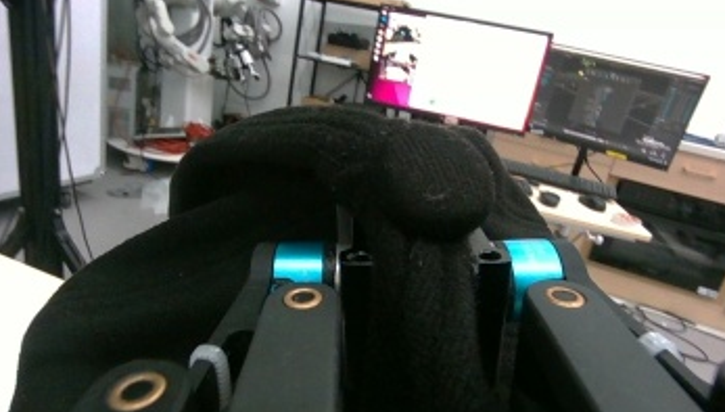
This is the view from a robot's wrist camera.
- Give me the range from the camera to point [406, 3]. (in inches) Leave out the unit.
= 119.2
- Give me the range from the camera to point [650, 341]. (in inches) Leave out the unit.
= 2.6
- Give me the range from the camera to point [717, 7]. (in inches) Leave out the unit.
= 97.3
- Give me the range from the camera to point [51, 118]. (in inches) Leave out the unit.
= 49.6
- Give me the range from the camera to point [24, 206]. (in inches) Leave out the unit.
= 52.3
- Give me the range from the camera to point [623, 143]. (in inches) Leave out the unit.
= 63.5
